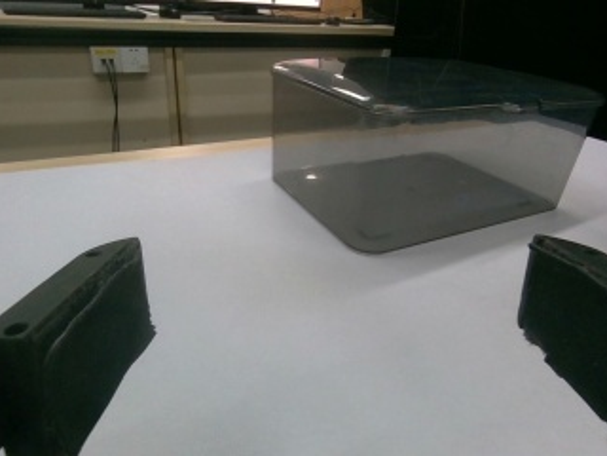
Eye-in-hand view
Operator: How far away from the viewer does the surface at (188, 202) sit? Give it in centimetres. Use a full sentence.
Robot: The surface at (188, 202) has a depth from the camera of 34.1 cm.
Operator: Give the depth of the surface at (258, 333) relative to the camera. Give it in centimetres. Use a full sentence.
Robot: The camera is separated from the surface at (258, 333) by 21.5 cm.
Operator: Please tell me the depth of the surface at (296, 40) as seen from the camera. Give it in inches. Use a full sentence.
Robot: In camera coordinates, the surface at (296, 40) has a depth of 48.4 in.
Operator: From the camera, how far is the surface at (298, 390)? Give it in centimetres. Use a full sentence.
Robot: Seen from the camera, the surface at (298, 390) lies at a depth of 18.6 cm.
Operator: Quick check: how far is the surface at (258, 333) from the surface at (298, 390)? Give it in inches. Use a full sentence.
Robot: distance from the surface at (258, 333) to the surface at (298, 390) is roughly 1.6 in
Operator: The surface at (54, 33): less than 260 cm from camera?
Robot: yes
